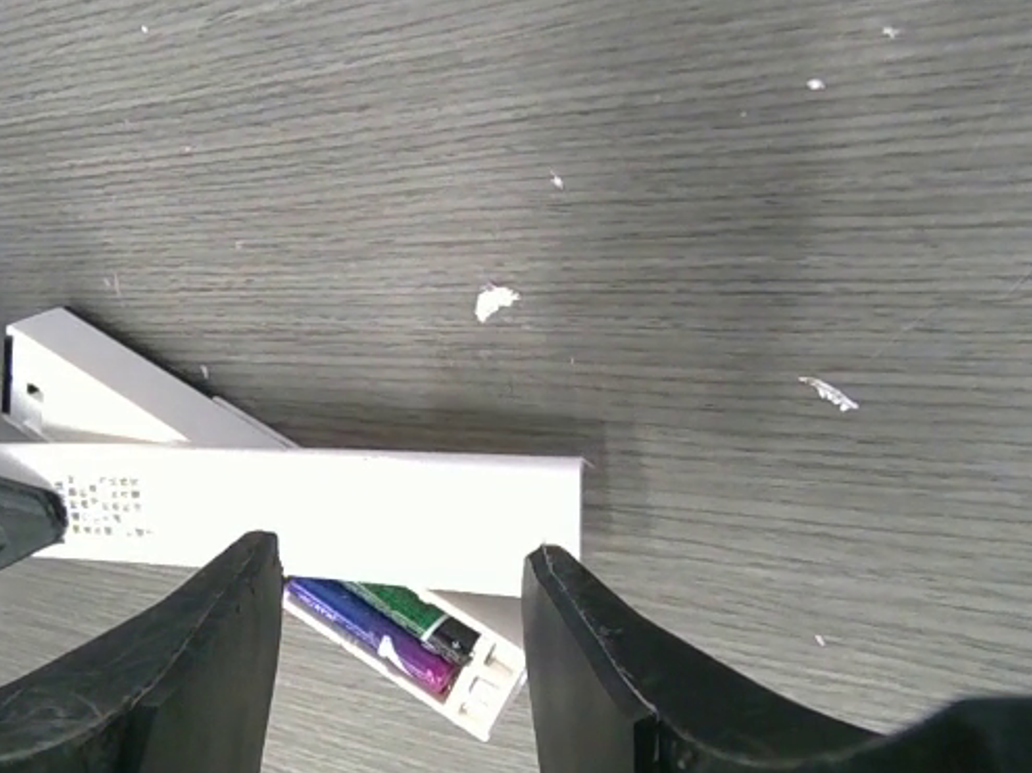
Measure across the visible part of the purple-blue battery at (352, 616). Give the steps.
Real size ≈ 4.1 cm
Edges: (297, 578), (449, 685)
Apparent size = sqrt((449 - 297)^2 + (685 - 578)^2) = 186 px
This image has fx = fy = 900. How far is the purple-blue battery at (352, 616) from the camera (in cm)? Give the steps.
Distance from the camera = focal length * real size / apparent size = 900 * 4.1 / 186 = 19.8 cm
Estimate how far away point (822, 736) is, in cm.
7.0
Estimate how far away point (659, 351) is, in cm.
16.9
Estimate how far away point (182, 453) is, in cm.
19.9
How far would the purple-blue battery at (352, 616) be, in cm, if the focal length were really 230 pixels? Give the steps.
Distance from the camera = focal length * real size / apparent size = 230 * 4.1 / 186 = 5.1 cm
